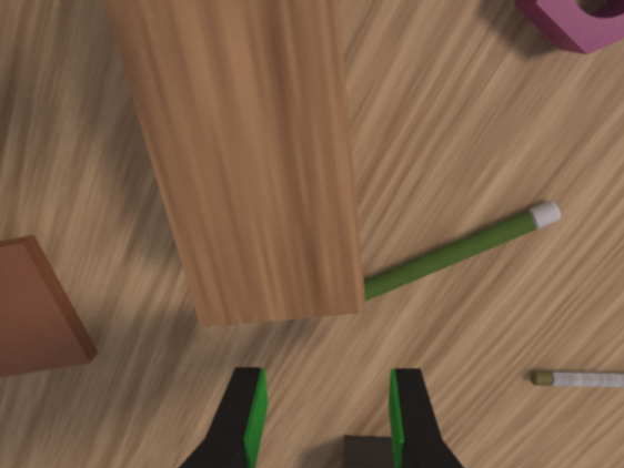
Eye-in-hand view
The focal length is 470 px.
Query: What horizontal-and-vertical displacement aligns the gripper with the block at (249, 151)?
Result: 1.6 cm to the left and 7.7 cm up, roughly.
Query: From the tips of the fingers, how far is it to the pen at (462, 250)?
Result: 7.5 cm from the fingertips.
Query: Along the line the hand is pointing, how far ahead of the fingertips does the pencil at (616, 379) lie?
Result: 5.3 cm in the pointing direction.
Query: How much space is there between your fingertips and the surface at (438, 316)?
Result: Distance is 7.5 cm.
